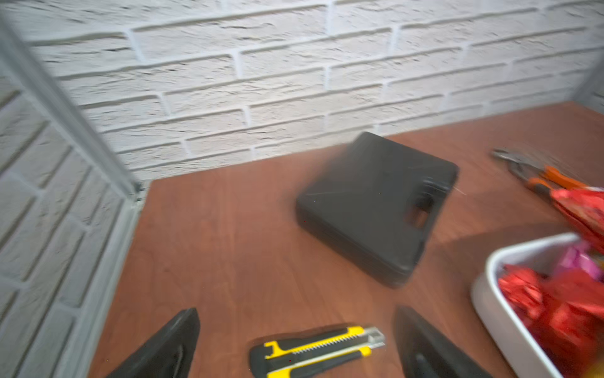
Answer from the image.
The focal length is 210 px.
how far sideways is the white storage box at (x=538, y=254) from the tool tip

0.303 m right

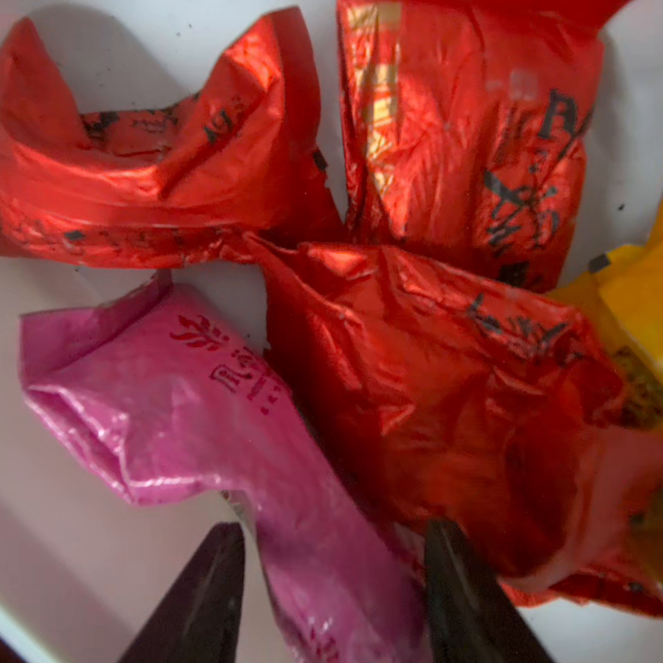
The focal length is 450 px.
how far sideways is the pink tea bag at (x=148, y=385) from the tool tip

0.039 m left

